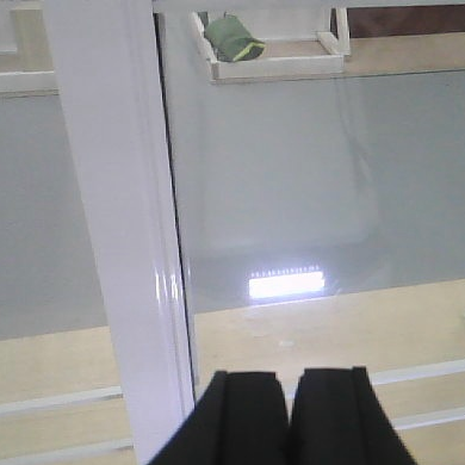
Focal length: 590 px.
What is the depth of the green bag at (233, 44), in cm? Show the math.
Physical size ≈ 4.4 cm
Opposite edges: (210, 23), (251, 60)
Size in pixels = √((251 − 210)² + (60 − 23)²) = 55 px
Distance = focal length × physical size / size in pixels = 590 × 4.4 / 55 = 47.2 cm
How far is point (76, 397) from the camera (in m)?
0.72
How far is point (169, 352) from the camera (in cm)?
64.8
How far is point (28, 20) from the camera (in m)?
0.46
